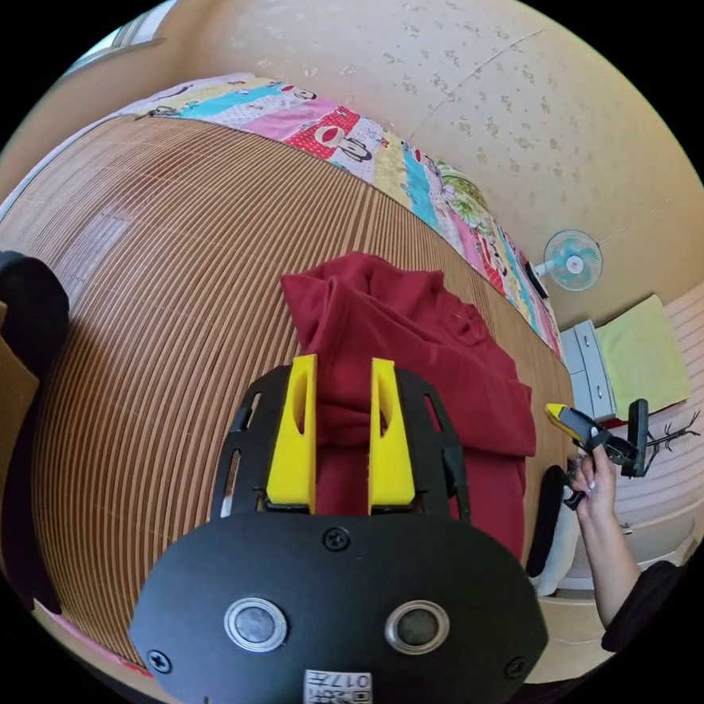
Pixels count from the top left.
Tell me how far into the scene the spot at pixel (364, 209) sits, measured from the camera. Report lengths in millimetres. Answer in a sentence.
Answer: I'd say 365 millimeters.
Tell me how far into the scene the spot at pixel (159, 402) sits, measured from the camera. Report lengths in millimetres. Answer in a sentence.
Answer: I'd say 134 millimeters.
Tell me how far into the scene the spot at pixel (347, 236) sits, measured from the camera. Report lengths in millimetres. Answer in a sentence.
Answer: I'd say 308 millimeters.
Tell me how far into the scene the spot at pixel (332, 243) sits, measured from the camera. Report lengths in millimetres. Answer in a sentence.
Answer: I'd say 287 millimeters.
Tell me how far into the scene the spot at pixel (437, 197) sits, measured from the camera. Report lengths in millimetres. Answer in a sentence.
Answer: I'd say 666 millimeters.
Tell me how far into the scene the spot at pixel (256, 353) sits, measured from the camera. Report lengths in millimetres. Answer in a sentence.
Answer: I'd say 187 millimeters.
